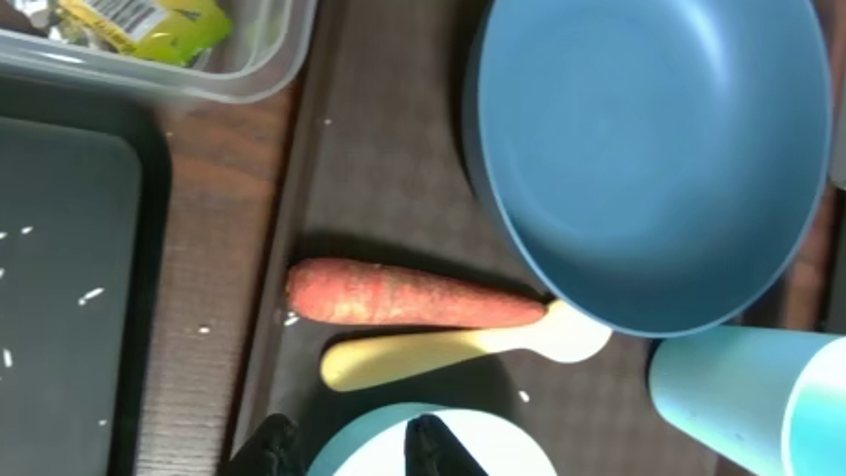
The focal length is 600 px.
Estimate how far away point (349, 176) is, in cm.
26.7
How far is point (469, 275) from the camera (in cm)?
29.0
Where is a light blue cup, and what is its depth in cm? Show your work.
Position in the image: (787, 397)
Edge pixels: (741, 466), (818, 334)
Size in the image = √((818 - 741)² + (466 - 334)²) = 153 px
True size ≈ 6.8 cm
Distance from the camera = focal length · true size / size in the image = 600 · 6.8 / 153 = 26.7 cm
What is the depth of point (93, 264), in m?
0.233
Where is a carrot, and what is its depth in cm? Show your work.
Position in the image: (340, 290)
Edge pixels: (414, 324), (416, 272)
Size in the image = √((416 - 414)² + (324 - 272)²) = 52 px
True size ≈ 2.2 cm
Distance from the camera = focal length · true size / size in the image = 600 · 2.2 / 52 = 25.4 cm
